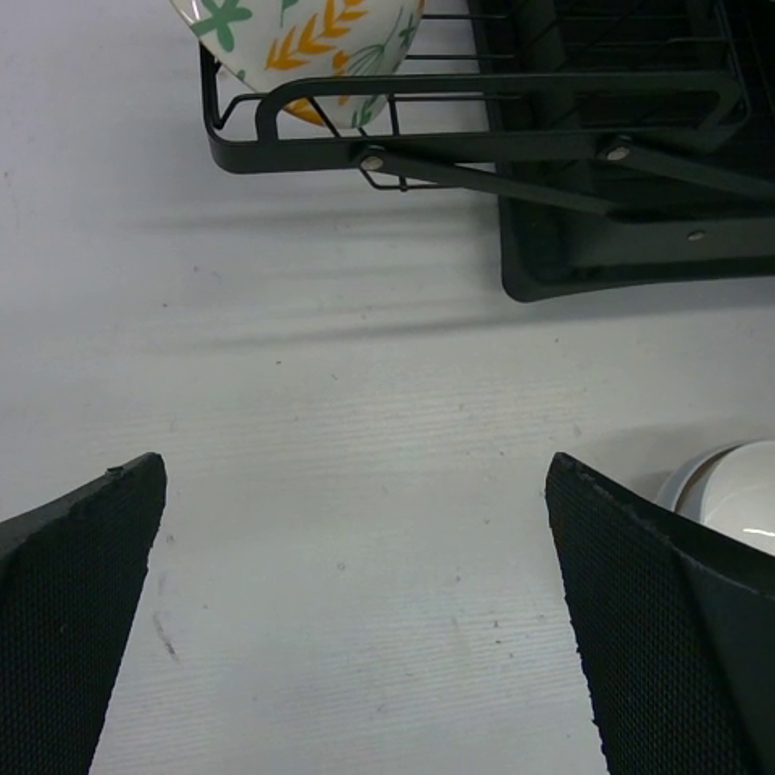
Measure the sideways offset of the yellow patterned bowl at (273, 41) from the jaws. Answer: left by 2.7 centimetres
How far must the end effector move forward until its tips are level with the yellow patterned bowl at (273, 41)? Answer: about 14.2 centimetres
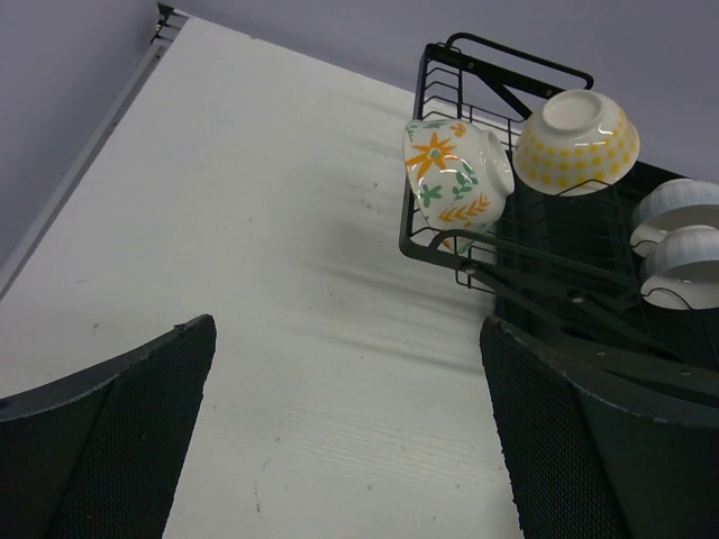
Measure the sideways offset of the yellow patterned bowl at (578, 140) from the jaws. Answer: right by 20.7 centimetres
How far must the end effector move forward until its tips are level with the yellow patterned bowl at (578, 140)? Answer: about 27.9 centimetres
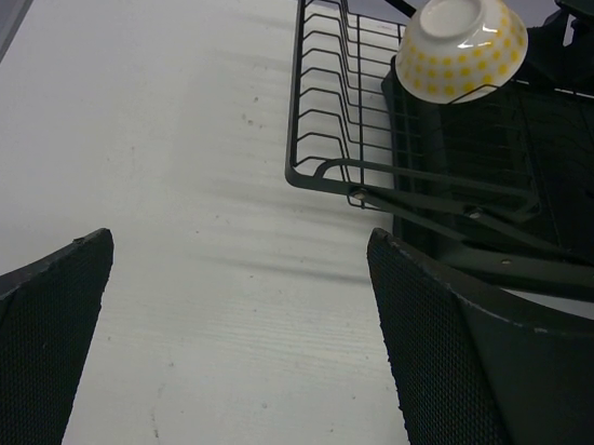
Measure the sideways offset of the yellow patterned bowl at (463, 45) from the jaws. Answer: right by 19.3 centimetres
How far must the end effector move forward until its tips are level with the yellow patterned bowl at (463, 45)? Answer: about 26.2 centimetres
